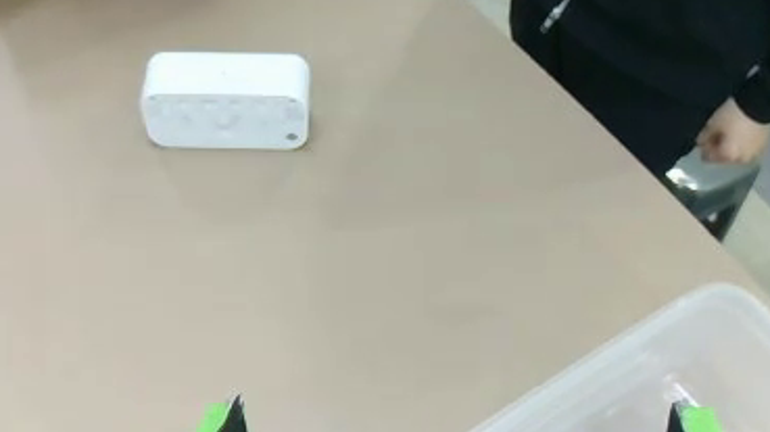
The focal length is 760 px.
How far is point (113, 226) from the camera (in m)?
0.57
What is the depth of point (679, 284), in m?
0.60
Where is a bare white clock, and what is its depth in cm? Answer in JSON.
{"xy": [228, 99], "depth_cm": 57.9}
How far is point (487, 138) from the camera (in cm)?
67.3
